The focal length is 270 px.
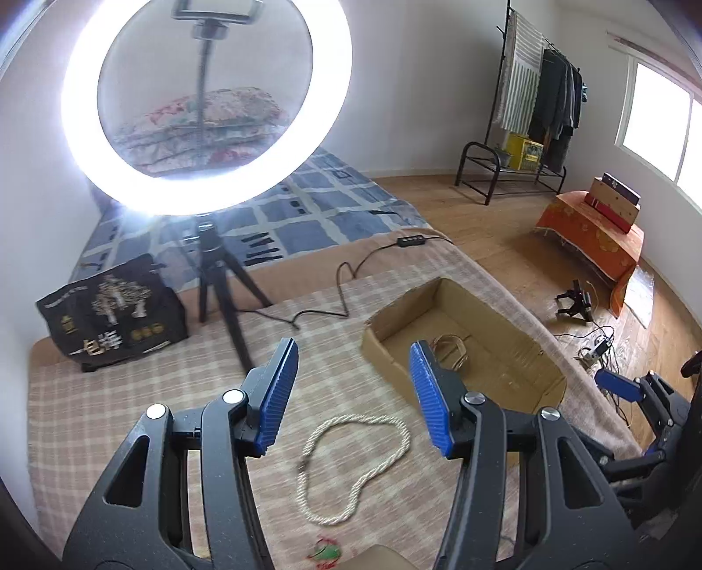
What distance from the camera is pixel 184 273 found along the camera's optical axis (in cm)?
46.2

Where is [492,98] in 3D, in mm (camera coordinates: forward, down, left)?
(1663, -1479, -1170)

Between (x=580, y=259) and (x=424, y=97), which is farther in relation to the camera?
(x=424, y=97)

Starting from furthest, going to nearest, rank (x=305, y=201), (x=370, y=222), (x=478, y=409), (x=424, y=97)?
(x=424, y=97) > (x=305, y=201) > (x=370, y=222) > (x=478, y=409)

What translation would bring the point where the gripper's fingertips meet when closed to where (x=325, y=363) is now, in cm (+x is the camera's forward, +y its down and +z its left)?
(21.4, 8.0, 3.5)

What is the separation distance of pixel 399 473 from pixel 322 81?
1.288ft

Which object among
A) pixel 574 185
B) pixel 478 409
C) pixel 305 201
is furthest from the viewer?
pixel 574 185

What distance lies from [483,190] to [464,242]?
2.798ft

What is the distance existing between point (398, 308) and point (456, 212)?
1.299 m

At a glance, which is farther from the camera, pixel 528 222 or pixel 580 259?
pixel 528 222

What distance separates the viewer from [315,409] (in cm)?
29.3

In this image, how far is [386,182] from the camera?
5.621ft

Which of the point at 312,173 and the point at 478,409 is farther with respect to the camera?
the point at 312,173

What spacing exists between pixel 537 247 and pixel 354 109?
1329 mm

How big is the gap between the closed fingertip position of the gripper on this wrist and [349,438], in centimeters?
20.3

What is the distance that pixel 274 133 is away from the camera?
206 millimetres

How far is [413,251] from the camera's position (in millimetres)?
552

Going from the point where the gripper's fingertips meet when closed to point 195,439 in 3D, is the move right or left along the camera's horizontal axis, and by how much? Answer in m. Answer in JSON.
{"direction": "left", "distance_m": 0.045}

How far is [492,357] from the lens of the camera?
0.357 m

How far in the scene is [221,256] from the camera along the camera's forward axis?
27.5 cm

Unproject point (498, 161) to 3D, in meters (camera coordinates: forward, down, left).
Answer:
(1.436, -0.740, -0.938)

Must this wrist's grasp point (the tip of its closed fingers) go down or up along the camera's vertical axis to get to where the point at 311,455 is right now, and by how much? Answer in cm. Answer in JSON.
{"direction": "down", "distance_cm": 16.2}

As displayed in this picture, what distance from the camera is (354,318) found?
0.408 meters

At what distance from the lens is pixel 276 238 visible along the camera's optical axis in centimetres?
58.3

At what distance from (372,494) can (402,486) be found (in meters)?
0.034

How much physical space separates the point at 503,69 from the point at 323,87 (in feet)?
5.968

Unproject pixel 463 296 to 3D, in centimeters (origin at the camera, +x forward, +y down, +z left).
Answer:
(38.5, 3.0, -16.8)
